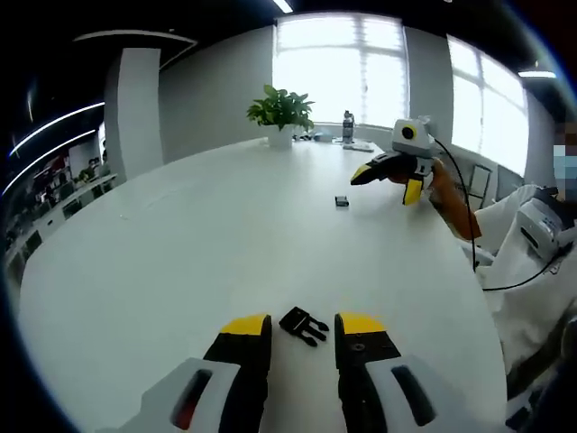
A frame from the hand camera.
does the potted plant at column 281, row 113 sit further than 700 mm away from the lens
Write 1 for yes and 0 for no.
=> 1
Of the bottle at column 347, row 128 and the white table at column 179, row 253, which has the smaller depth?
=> white table
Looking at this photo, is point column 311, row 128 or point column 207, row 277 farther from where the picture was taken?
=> point column 311, row 128
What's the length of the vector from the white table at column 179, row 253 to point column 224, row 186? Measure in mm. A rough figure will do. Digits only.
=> 235
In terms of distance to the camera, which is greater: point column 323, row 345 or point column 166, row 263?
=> point column 166, row 263
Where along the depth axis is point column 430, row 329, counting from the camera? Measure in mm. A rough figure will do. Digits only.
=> 104
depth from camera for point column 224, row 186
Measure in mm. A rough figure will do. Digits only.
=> 390
